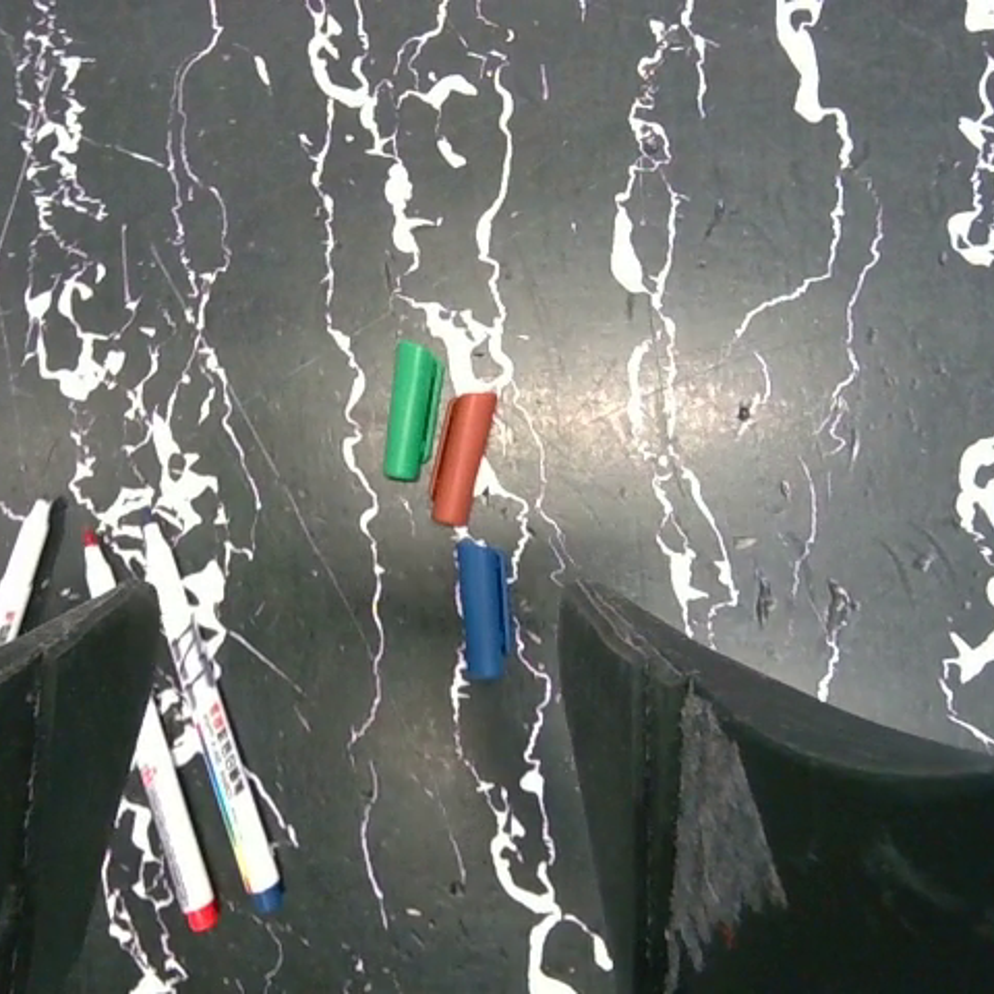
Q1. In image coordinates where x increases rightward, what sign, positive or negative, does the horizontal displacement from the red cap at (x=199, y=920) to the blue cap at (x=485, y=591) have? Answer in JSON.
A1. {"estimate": "positive"}

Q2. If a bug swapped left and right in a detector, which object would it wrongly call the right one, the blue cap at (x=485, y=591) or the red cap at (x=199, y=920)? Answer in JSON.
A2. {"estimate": "the red cap"}

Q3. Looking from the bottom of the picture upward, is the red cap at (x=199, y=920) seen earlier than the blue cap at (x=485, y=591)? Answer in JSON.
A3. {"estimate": "yes"}

